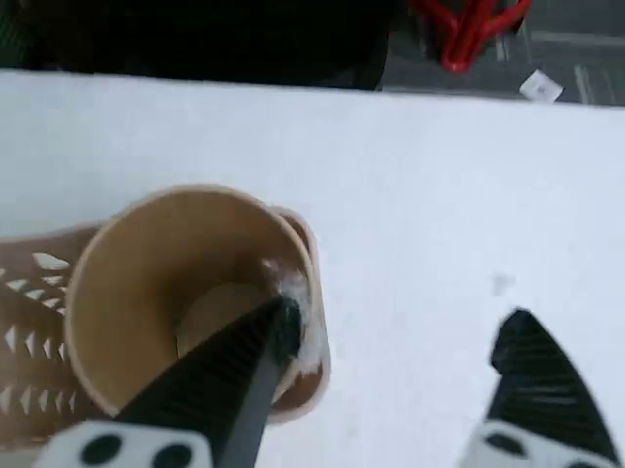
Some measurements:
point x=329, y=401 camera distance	29 cm
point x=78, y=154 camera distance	33 cm
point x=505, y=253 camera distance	32 cm
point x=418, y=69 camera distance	126 cm
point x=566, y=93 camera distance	126 cm
